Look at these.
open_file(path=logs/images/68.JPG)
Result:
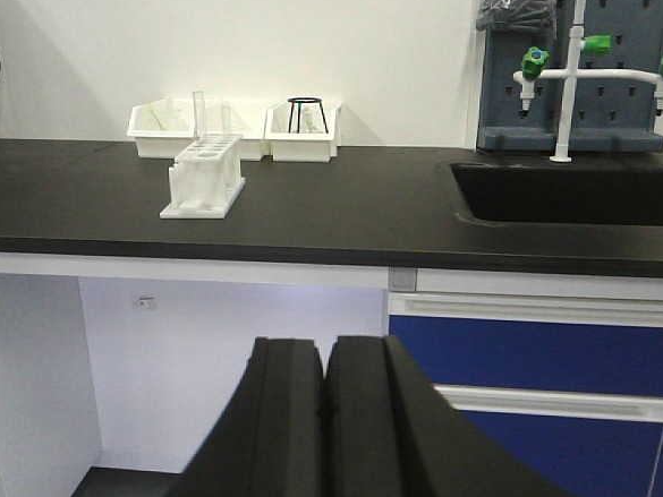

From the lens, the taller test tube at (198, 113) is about 1275 millimetres away.
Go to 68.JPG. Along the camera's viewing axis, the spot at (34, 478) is 1133 millimetres out.
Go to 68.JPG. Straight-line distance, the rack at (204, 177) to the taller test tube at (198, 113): 448 millimetres.
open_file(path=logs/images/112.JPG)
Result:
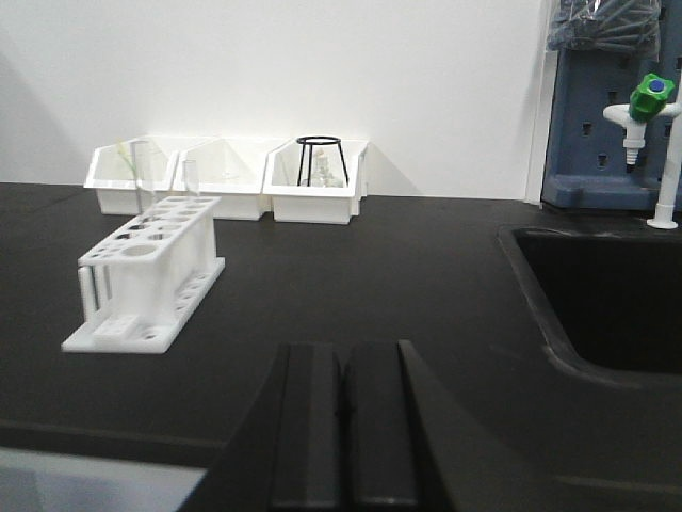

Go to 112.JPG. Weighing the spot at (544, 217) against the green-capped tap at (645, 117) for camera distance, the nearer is the green-capped tap at (645, 117).
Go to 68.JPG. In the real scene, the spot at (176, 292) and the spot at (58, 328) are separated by 245 millimetres, point to point.
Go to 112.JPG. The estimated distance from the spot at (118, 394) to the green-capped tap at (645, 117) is 680 millimetres.
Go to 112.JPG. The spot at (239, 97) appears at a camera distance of 1081 millimetres.
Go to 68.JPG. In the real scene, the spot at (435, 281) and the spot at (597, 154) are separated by 750 millimetres, point to point.
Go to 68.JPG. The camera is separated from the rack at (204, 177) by 886 millimetres.
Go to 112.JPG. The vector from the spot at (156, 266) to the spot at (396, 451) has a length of 473 millimetres.
